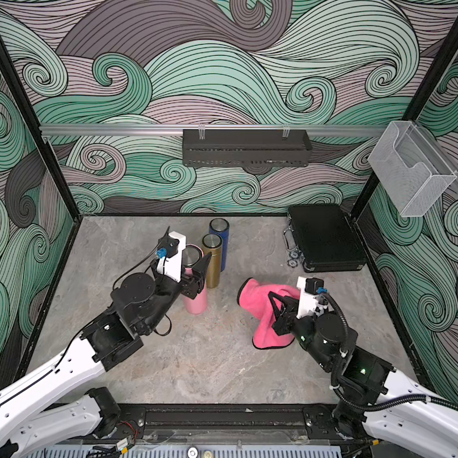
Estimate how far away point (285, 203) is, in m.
1.244
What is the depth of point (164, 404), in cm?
78.5
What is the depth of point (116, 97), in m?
0.913
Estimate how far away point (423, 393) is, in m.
0.501
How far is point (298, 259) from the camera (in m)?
1.082
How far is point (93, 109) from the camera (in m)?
0.932
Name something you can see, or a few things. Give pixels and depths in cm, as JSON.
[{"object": "blue thermos", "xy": [220, 226], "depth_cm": 90.2}, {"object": "metal rings on case", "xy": [296, 258], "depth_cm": 109.2}]
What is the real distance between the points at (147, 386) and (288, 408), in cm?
38.5
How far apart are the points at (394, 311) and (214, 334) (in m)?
0.635
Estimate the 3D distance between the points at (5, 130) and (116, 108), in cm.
32.3
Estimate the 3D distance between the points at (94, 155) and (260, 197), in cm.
66.7
